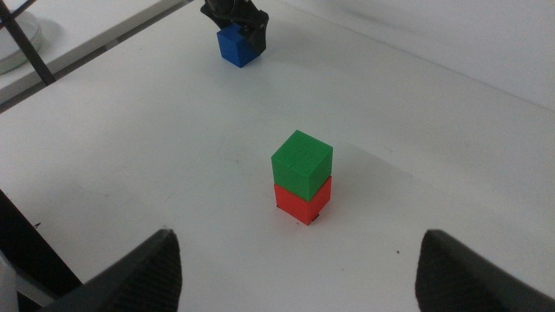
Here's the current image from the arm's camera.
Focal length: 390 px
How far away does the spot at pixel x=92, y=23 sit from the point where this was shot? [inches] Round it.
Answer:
In camera coordinates, the spot at pixel x=92, y=23 has a depth of 31 inches.
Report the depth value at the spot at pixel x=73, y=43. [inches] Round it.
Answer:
Along the camera's viewing axis, the spot at pixel x=73, y=43 is 30 inches out.
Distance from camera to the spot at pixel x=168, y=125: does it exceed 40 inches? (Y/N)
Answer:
N.
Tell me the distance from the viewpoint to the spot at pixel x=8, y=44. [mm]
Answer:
Relative to the camera, the spot at pixel x=8, y=44 sits at a depth of 724 millimetres.
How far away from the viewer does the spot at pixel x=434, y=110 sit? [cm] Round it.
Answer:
The distance from the camera to the spot at pixel x=434, y=110 is 59 centimetres.
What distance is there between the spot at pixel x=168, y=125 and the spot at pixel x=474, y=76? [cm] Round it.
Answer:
distance from the spot at pixel x=168, y=125 to the spot at pixel x=474, y=76 is roughly 49 centimetres
